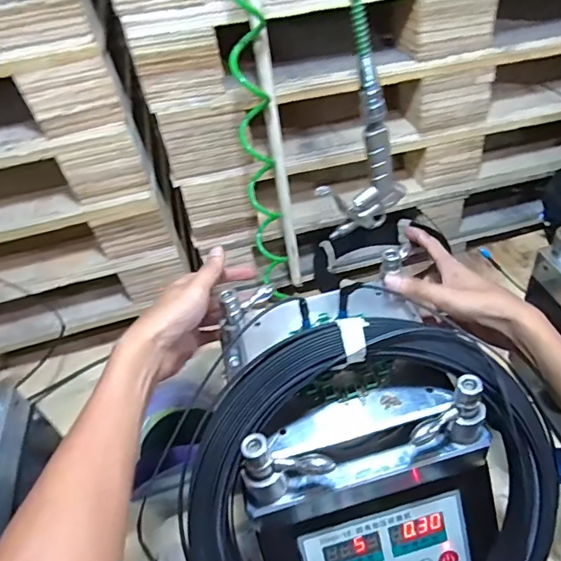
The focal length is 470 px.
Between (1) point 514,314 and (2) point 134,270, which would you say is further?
(2) point 134,270

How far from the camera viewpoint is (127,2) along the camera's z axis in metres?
0.676

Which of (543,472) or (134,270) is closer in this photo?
(543,472)

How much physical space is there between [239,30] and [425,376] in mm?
577

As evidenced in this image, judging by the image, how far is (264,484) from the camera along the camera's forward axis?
1.193ft

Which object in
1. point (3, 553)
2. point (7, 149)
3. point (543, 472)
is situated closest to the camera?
point (3, 553)

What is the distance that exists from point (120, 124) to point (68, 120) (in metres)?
0.071

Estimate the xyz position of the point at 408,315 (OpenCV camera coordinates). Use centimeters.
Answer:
(13.7, 3.7, 49.0)

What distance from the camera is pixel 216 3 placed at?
0.692 meters

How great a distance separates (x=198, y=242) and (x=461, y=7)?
1.939ft

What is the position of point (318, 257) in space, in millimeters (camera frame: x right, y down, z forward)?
(79, -44, 947)

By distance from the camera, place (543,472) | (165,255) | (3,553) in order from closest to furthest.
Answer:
1. (3,553)
2. (543,472)
3. (165,255)

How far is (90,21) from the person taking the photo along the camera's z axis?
0.718 metres

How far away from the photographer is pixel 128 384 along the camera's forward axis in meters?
0.370

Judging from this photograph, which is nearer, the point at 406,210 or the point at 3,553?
the point at 3,553

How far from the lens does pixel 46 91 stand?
2.402ft

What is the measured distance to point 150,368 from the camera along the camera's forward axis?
1.305 ft

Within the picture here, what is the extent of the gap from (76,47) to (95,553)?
2.203 feet

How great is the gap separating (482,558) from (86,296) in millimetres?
950

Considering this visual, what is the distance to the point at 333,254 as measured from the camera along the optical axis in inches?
38.73

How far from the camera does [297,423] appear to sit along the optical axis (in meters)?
0.388

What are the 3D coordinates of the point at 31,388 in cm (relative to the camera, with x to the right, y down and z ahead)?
(-41.0, 18.3, 81.9)

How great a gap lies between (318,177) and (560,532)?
77.8 centimetres
